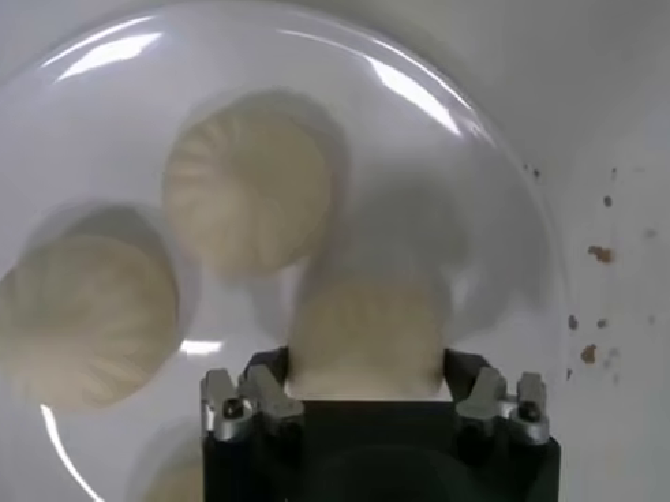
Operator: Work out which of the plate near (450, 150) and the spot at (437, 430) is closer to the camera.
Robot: The nearer one is the spot at (437, 430).
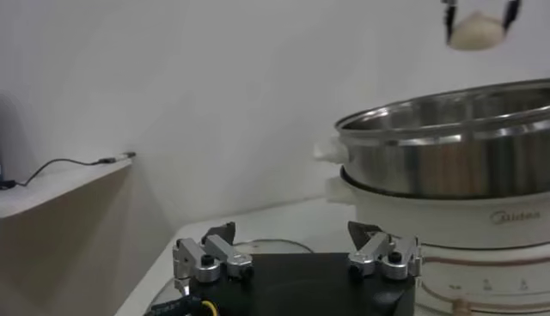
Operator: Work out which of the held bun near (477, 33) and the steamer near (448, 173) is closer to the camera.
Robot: The nearer one is the steamer.
